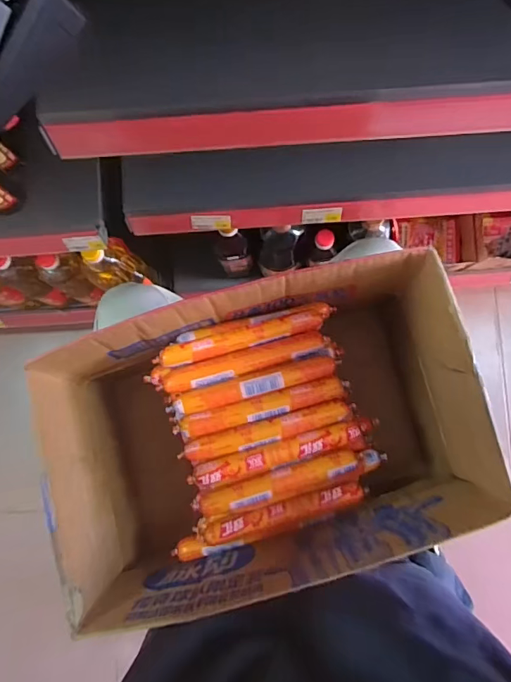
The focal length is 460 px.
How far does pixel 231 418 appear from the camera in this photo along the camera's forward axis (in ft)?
1.372

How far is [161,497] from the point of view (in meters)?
0.568

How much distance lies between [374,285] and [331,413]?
0.128 m

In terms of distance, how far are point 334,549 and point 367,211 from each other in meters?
0.546

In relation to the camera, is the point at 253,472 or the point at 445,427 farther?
the point at 445,427

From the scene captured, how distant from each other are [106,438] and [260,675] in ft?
0.938

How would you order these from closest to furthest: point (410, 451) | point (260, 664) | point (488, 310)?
1. point (260, 664)
2. point (410, 451)
3. point (488, 310)

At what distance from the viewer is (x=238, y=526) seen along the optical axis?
0.420m

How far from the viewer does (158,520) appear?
55.7cm

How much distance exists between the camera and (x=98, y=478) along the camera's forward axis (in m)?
0.464

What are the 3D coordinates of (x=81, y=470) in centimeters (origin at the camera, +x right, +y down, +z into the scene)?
(-16.6, 12.4, 43.7)

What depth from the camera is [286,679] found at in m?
0.303

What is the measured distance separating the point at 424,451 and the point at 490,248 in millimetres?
584

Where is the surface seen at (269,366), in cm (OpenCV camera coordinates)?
(1.3, 2.4, 42.6)

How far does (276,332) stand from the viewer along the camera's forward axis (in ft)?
1.408

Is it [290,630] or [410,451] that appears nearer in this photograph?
[290,630]

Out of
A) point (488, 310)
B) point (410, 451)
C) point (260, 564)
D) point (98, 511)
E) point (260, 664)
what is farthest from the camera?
point (488, 310)

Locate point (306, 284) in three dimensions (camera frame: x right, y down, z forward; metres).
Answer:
(0.045, -0.050, 0.402)

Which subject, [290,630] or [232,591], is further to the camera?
[232,591]

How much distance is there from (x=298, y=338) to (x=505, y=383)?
34.37 inches

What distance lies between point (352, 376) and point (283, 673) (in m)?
0.373

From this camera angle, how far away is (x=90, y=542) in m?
0.418

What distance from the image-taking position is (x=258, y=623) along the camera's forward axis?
1.112 ft
